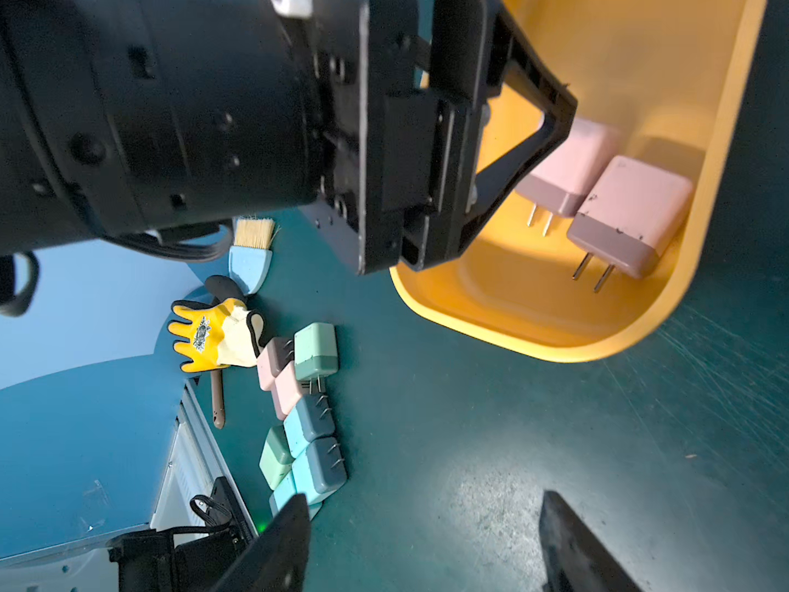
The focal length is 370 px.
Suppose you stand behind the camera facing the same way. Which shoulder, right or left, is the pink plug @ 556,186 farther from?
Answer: left
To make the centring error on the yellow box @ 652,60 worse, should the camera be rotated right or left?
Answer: left
